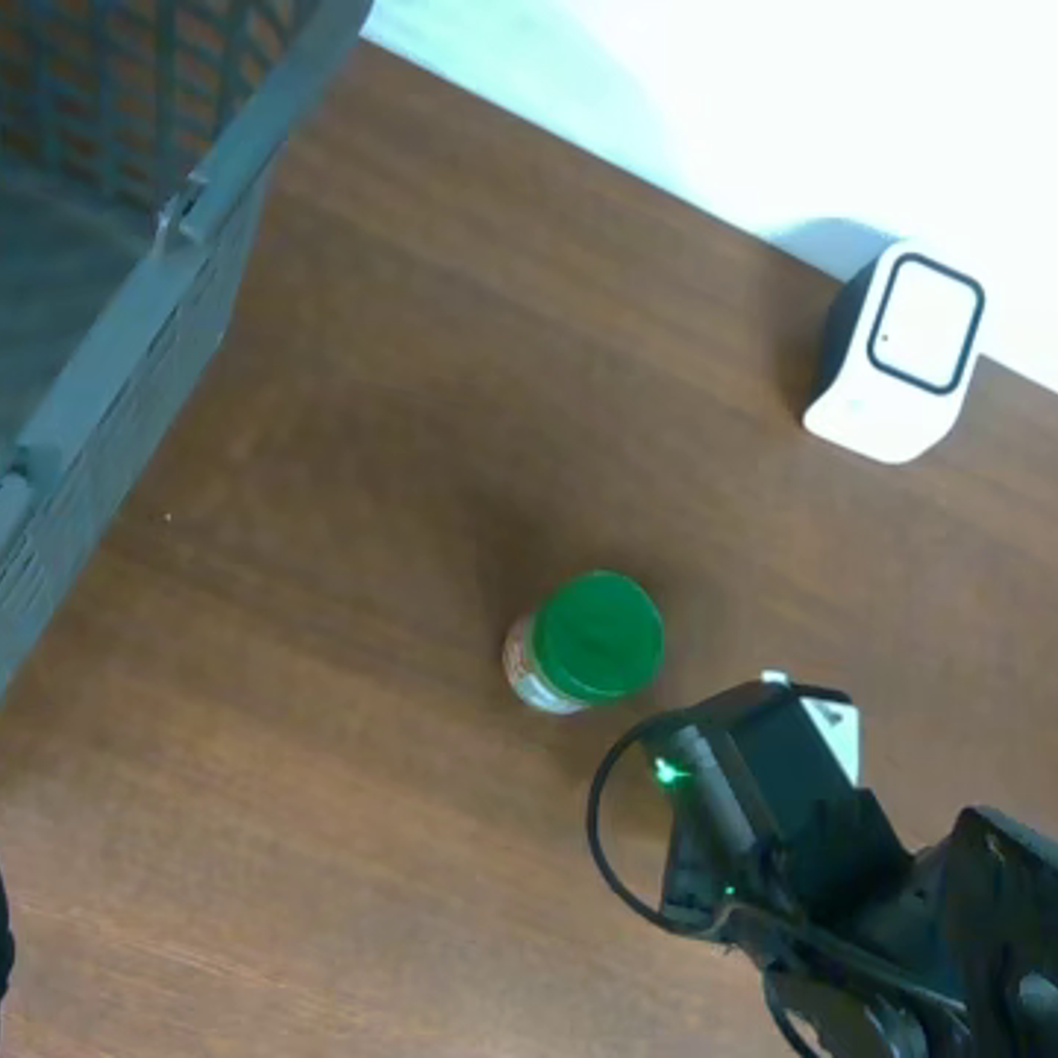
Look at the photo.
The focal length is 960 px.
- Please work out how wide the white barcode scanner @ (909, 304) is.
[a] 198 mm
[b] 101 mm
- [b] 101 mm
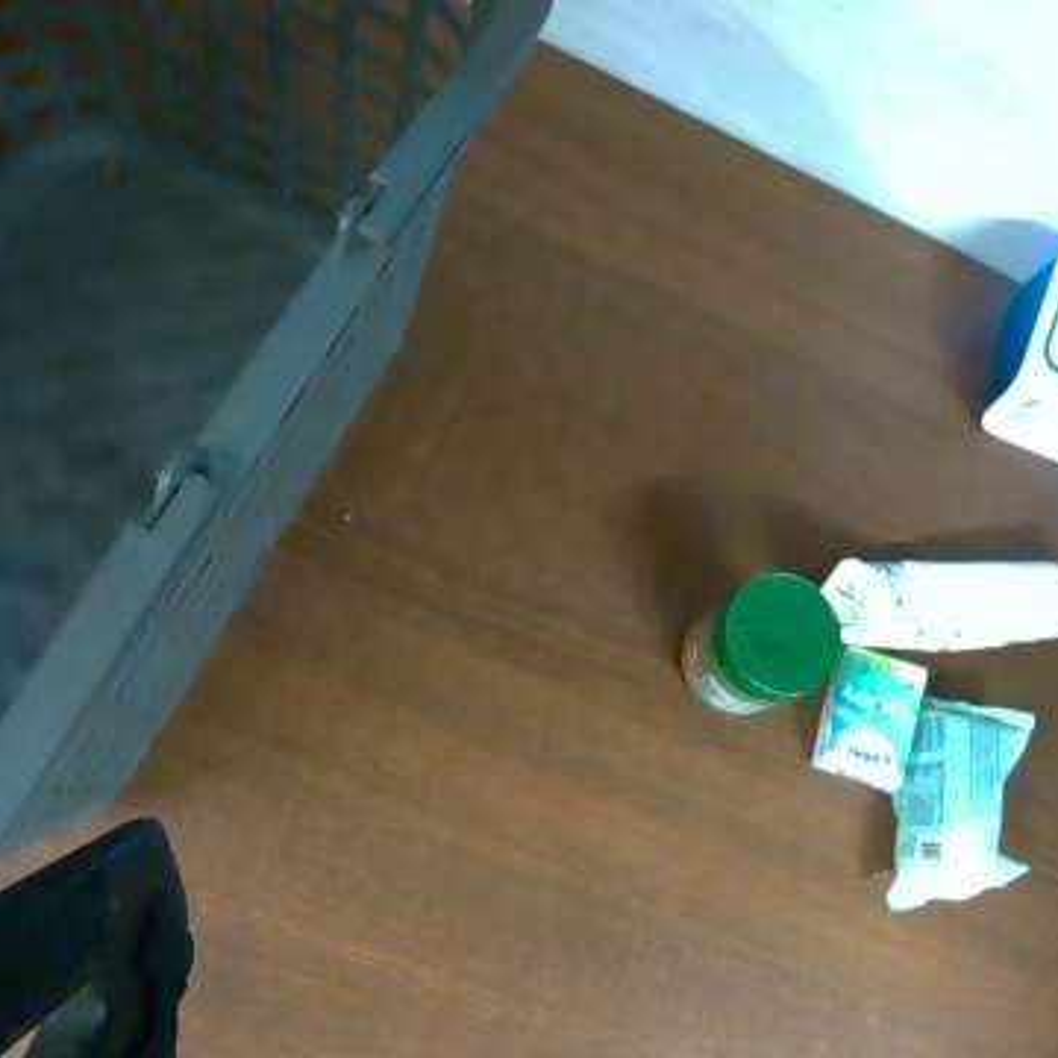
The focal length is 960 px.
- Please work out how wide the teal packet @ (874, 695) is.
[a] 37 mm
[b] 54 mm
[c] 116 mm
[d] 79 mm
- [b] 54 mm
